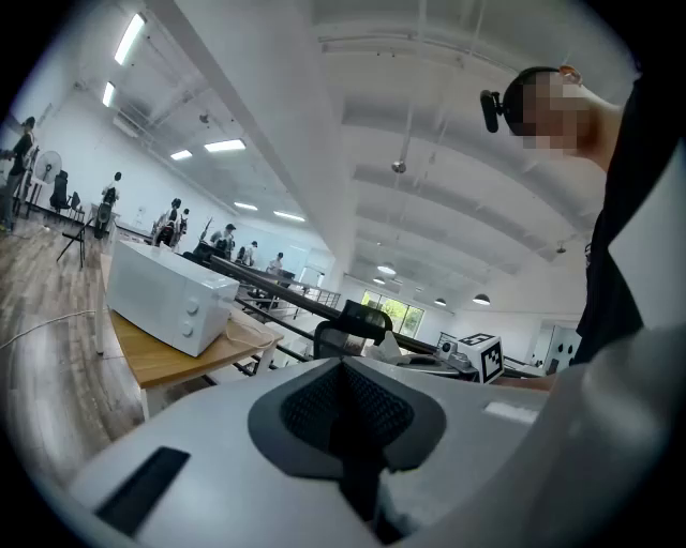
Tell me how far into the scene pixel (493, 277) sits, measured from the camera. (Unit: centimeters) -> roughly 452.4 cm
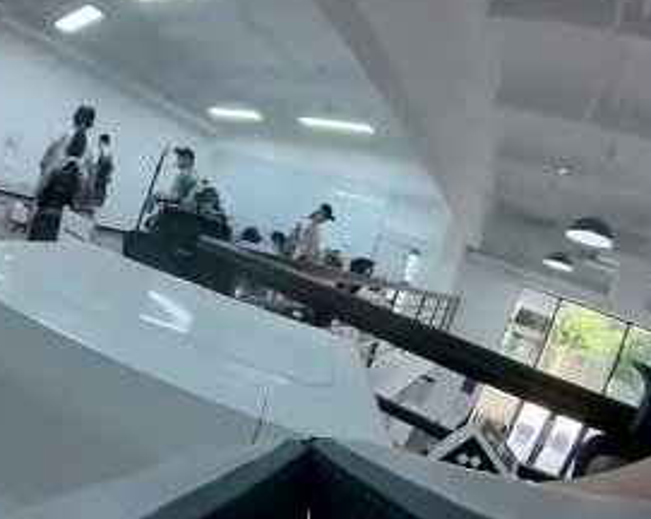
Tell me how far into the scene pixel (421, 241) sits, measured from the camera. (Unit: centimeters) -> roughly 498.7 cm
